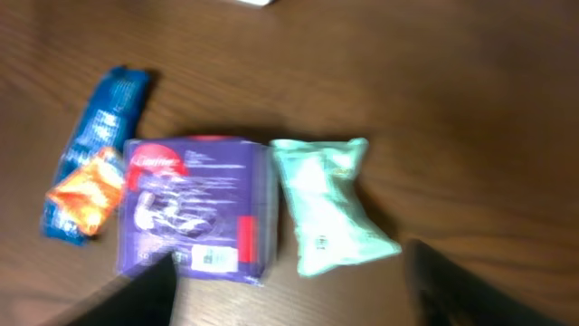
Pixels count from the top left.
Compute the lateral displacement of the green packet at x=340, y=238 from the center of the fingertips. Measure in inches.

1.7 inches to the right.

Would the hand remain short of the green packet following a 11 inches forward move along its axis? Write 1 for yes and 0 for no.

0

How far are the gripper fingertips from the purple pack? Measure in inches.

6.4 inches.

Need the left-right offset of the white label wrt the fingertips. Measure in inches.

2.4 inches to the left.

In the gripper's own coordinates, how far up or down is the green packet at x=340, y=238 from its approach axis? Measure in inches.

3.4 inches down.

